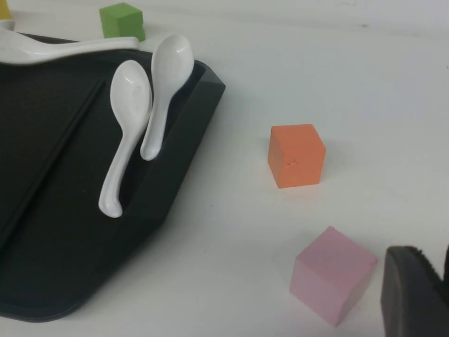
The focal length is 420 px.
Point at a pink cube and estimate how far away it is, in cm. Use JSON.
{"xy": [330, 279], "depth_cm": 21.4}
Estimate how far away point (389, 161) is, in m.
0.35
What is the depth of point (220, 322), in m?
0.23
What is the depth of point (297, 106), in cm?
40.5
